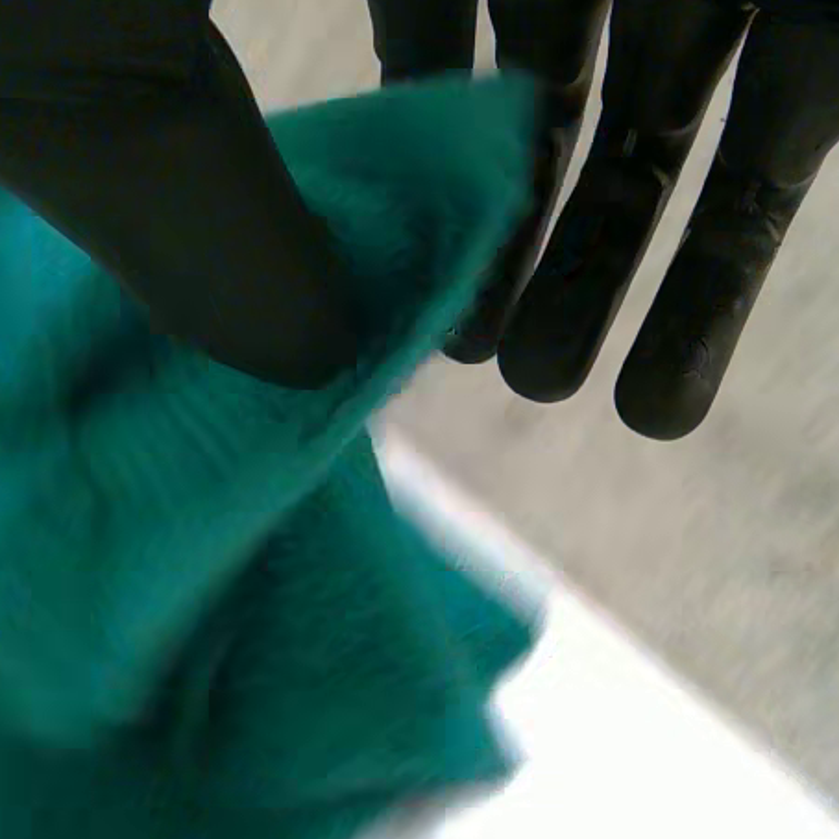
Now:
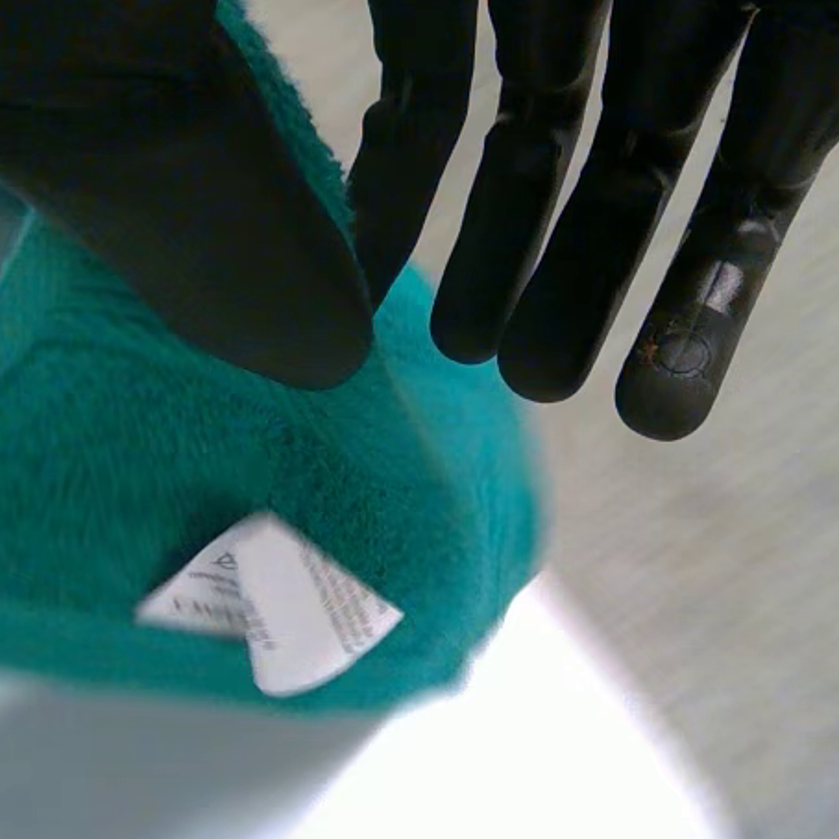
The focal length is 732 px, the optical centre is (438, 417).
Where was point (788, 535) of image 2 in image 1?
out of view
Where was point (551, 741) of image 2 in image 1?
[770, 772]
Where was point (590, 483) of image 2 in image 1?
[739, 425]
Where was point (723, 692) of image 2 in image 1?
out of view
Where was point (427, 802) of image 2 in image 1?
out of view
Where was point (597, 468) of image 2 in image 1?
[744, 404]
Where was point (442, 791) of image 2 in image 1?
out of view
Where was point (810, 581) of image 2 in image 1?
out of view
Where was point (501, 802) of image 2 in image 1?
out of view
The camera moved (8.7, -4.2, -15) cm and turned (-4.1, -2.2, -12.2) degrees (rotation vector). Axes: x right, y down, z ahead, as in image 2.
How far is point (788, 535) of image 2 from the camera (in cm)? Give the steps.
Match in image 1: out of view, so can't triangulate
Depth by eye ~ 58.2 cm
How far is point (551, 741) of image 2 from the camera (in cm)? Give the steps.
Match in image 1: (770, 772)
Lens distortion: small
With the camera's turn undone = (770, 772) rotated by (4.1, 2.2, 12.2) degrees = (716, 778)
Disparity in x = 716 - 551 = 165 px
Pixels from centre = 716 - 438 = 278 px
Depth = (focal length * move right - pixels from centre * move ahead) / disparity = (732 * 8.7 - 278 * (-15)) / 165 = (6368.4 - (-4170)) / 165 = 10538.4 / 165 = 63.9 cm
